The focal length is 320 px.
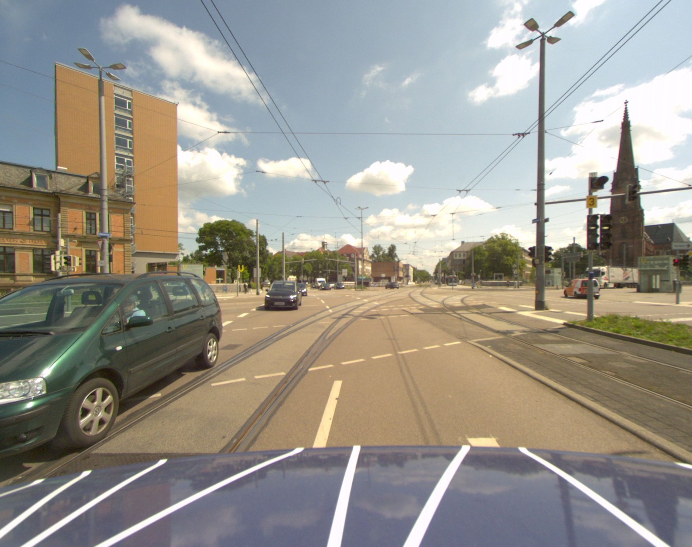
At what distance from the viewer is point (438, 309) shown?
19.3m

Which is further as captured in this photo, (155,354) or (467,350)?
(467,350)

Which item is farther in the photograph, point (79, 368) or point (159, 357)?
point (159, 357)

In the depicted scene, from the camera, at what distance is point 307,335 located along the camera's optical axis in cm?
1022

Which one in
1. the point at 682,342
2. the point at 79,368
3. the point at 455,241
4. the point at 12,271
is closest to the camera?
the point at 79,368

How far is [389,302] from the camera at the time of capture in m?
26.6

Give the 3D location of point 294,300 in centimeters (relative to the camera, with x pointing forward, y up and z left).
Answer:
(1747, -150, 270)

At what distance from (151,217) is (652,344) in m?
73.6

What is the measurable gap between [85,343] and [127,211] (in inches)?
1658

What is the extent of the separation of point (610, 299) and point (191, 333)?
35.1m

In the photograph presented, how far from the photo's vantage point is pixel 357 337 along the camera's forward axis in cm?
974

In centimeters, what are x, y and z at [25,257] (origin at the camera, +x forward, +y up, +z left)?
(3343, 156, 3181)

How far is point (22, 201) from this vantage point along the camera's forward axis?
33.5 metres

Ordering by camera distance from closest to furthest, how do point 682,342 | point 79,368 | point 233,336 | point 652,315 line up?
point 79,368 → point 682,342 → point 233,336 → point 652,315

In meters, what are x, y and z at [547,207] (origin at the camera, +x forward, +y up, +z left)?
(15.60, 3.19, -9.94)

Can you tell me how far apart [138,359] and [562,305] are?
25.9 meters

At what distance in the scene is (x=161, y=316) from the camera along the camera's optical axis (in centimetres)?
458

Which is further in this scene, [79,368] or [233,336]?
[233,336]

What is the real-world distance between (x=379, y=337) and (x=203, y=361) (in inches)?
214

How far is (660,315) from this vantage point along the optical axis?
50.2 ft

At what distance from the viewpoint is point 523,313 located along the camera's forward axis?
15.9 metres

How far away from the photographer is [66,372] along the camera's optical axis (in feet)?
9.97

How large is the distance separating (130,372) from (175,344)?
0.96m
